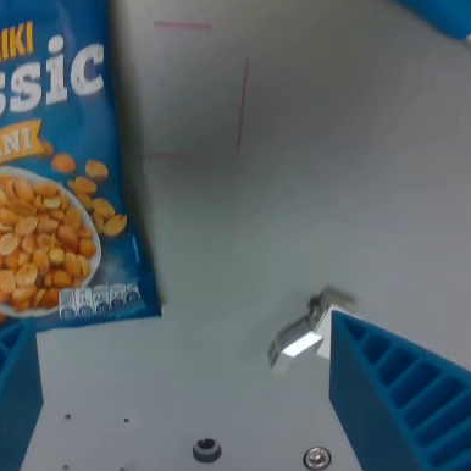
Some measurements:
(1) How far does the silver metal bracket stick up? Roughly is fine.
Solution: 2 centimetres
